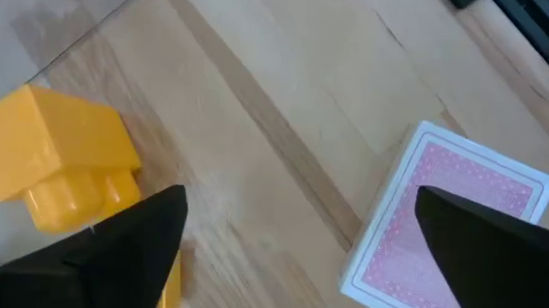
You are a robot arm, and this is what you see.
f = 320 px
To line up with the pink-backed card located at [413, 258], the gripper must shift right.
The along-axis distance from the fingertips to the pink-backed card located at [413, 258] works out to 24 mm.
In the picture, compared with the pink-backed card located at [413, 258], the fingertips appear higher.
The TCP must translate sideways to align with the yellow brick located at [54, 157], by 97 mm left.
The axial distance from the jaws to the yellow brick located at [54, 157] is 20 mm.
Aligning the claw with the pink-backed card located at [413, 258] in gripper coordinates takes 53 mm right and 43 mm down.
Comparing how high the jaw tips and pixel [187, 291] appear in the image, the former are higher.
